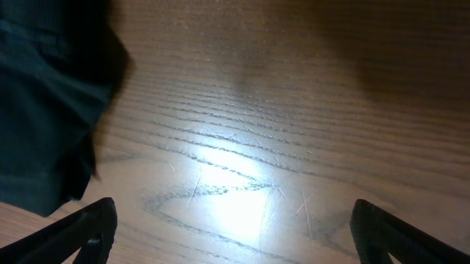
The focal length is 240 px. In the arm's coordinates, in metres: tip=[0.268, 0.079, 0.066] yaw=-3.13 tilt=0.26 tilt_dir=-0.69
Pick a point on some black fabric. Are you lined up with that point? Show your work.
Black fabric: at (57, 83)
Spot straight below the gripper: (255, 151)
Gap right in the picture ≈ -0.136 m
Gap up in the picture ≈ 0.047 m
Picture right, in the arm's axes = (cos(yaw), sin(yaw)) = (cos(-3.13), sin(-3.13)) = (-1.000, -0.012)
Picture up, in the arm's axes = (-sin(yaw), cos(yaw)) = (0.012, -1.000)
Move = gap right × picture right + gap up × picture up = -0.136 × (-1.000, -0.012) + 0.047 × (0.012, -1.000) = (0.137, -0.045) m
Target = tip + move = (0.268, 0.079) + (0.137, -0.045) = (0.405, 0.034) m
Distance to move = √(0.137² + (-0.045)²) = 0.144 m
Lined up (within 0.02 m)? 0.144 ≥ 0.02, so no
